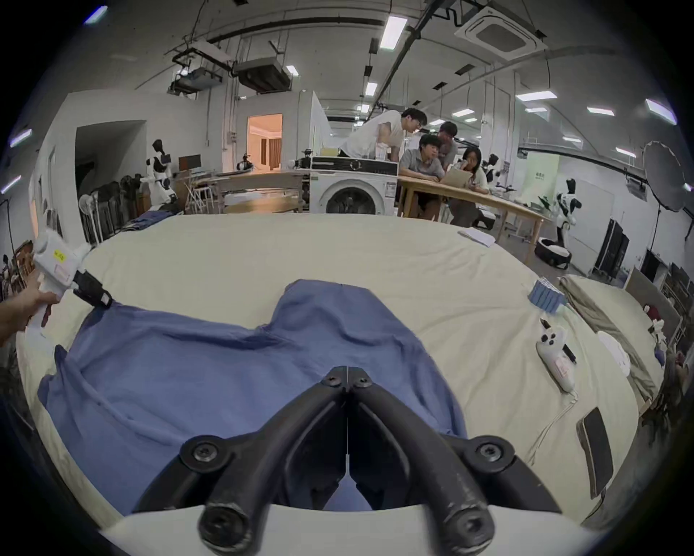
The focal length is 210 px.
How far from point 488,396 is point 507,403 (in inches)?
1.28

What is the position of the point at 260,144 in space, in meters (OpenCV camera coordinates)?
(-2.701, -4.154, 5.189)

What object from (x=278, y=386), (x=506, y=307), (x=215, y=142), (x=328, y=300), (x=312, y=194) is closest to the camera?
(x=278, y=386)

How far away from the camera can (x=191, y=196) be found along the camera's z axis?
331.7 centimetres

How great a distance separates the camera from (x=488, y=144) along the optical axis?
4273 mm

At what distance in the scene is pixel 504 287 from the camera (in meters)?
0.434

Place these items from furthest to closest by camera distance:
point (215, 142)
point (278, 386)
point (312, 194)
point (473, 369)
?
point (215, 142) > point (312, 194) > point (473, 369) > point (278, 386)

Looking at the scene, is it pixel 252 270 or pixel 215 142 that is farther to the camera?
pixel 215 142

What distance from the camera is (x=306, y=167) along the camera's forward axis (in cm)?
238.5

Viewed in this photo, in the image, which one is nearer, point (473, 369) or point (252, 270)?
point (473, 369)

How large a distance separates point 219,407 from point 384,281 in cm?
35.7

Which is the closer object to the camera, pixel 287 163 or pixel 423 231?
pixel 423 231

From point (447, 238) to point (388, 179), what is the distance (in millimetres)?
723

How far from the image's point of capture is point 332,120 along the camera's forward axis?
653.2 centimetres

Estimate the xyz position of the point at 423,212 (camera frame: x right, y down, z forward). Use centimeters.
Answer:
(82.6, -70.9, 206.3)

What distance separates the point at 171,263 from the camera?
0.416 metres

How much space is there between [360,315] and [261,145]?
6988 millimetres

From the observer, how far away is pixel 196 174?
3.636m

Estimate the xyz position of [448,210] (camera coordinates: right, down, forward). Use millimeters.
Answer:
(1253, -839, 2256)

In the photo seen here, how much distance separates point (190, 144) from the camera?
141.25 inches

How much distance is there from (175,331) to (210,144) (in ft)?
21.263

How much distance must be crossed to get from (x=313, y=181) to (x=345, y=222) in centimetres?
65.0

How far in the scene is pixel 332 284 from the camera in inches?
13.78
